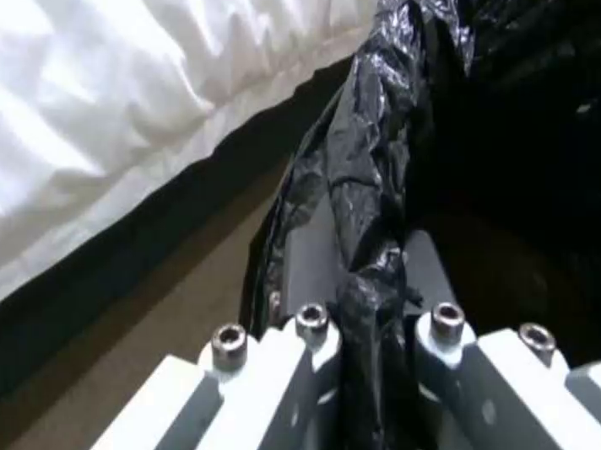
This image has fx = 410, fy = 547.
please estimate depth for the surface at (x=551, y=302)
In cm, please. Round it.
21 cm
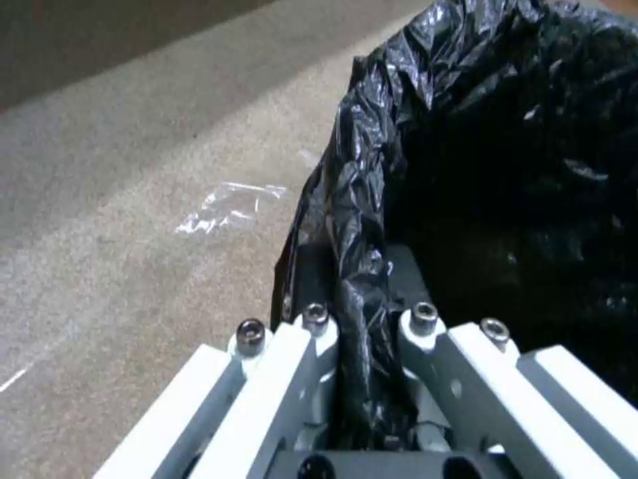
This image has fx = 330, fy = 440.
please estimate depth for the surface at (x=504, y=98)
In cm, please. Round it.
18 cm
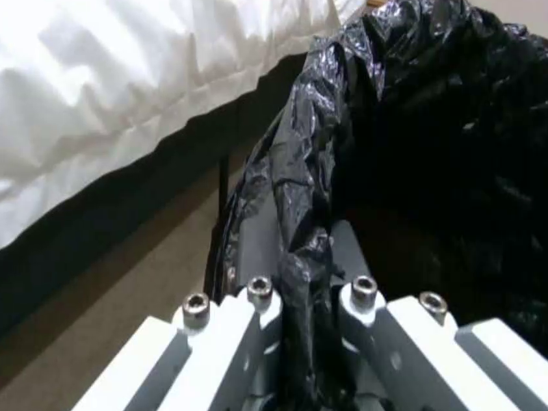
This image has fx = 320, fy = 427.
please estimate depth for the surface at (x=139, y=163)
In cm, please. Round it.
48 cm
